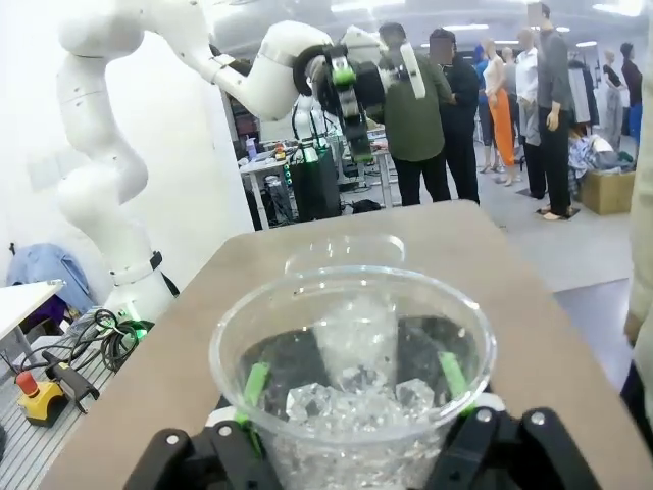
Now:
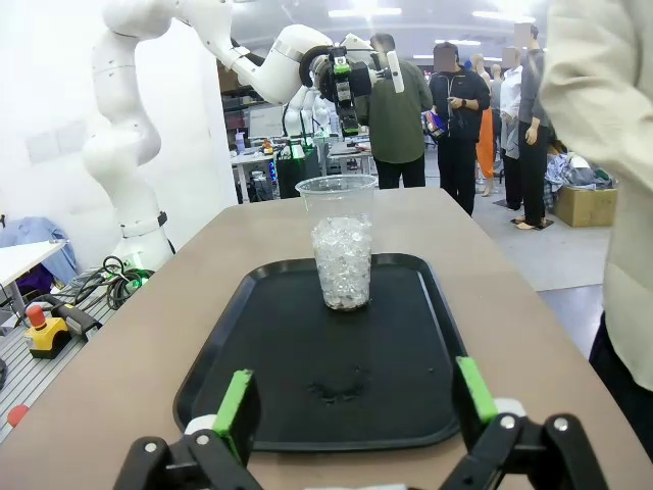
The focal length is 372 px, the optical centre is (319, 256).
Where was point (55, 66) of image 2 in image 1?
[47, 89]
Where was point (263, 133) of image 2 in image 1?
[275, 136]
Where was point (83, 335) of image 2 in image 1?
[77, 403]
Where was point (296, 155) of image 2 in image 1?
[309, 159]
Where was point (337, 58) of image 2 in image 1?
[335, 61]
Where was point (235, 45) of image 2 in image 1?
[216, 54]
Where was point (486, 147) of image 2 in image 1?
[504, 133]
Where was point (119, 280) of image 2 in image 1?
[114, 334]
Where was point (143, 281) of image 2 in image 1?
[140, 334]
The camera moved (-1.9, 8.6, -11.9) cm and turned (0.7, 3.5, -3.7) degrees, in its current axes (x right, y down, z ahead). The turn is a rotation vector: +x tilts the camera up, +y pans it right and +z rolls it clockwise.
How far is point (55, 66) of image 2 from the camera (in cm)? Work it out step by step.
Same point in image 1: (47, 89)
Lens distortion: too large to triangulate
Depth ~ 165.2 cm
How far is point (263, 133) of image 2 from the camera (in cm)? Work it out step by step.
Same point in image 1: (275, 136)
Lens distortion: small
Without the rotation = (275, 136) rotated by (-0.7, -3.5, 3.7) degrees = (260, 137)
Shift in y = 137 - 133 = 4 px, too small to triangulate
Depth ~ 391.1 cm
